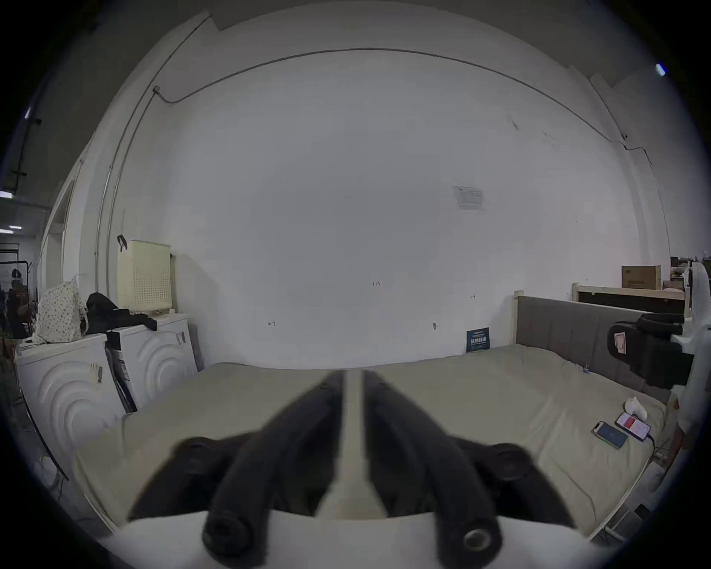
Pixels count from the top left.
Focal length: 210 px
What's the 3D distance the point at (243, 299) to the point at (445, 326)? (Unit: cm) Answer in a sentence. The distance from the point at (243, 299) to the point at (445, 326) is 126.1 cm.
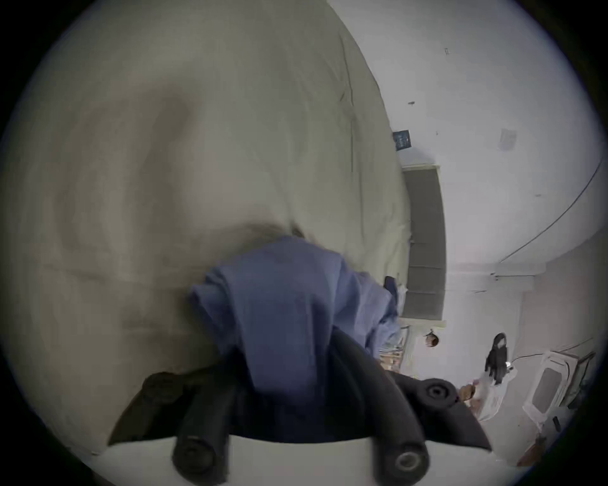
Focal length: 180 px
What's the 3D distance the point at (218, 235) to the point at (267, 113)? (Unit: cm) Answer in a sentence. The distance from the point at (218, 235) to the point at (267, 113) is 8.3 cm.
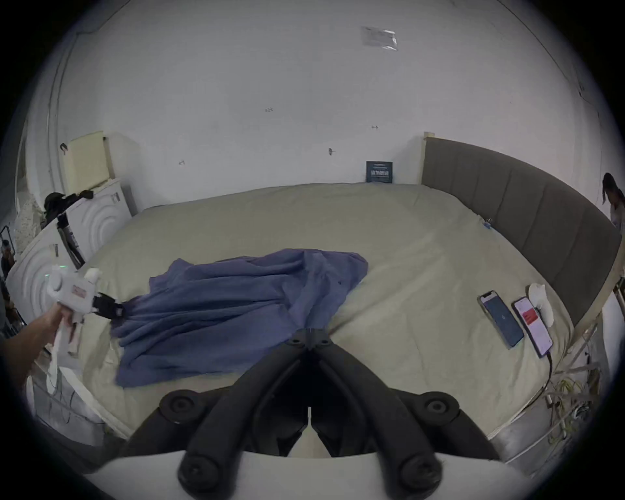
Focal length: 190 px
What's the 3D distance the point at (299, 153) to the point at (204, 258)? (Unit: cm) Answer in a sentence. The distance from the point at (299, 153) to the point at (204, 258) is 82.2 cm.
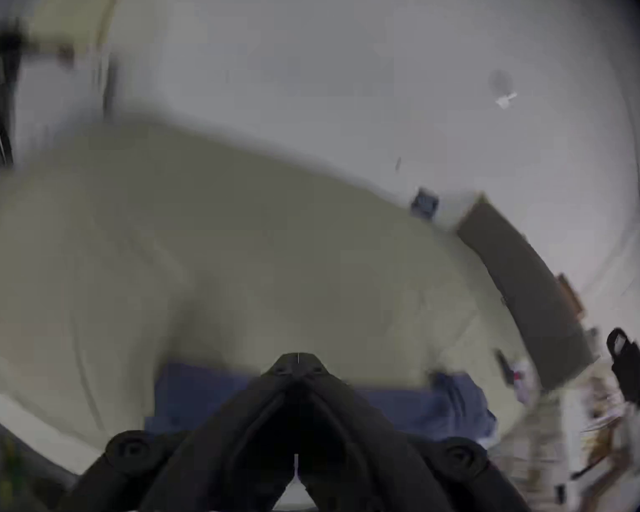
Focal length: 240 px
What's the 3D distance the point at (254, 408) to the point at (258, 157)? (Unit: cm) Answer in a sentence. The distance from the point at (254, 408) to the point at (258, 157) is 83.8 cm.
